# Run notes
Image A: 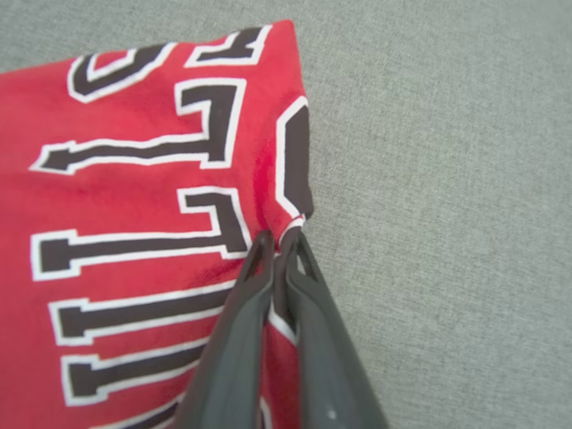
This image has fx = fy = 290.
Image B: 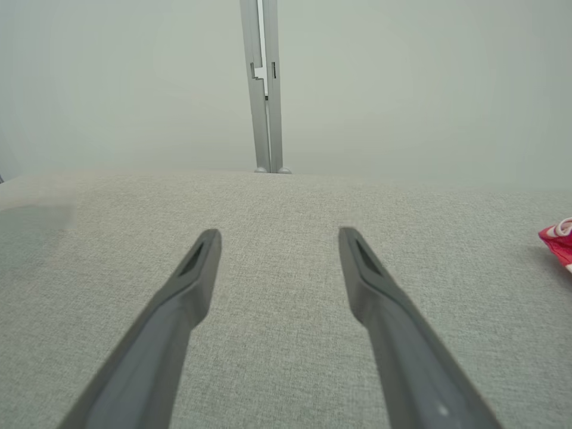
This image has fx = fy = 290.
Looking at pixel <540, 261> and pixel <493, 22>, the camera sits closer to pixel <540, 261>.
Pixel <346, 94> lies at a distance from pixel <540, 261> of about 20.8 inches.
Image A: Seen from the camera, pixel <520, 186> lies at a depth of 6.5 inches.
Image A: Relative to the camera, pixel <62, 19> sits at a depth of 5.2 inches.
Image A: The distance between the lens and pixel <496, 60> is 7.3 inches.
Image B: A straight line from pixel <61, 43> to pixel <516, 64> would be 42.3 inches long.
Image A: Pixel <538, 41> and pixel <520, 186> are 4.7 inches apart.
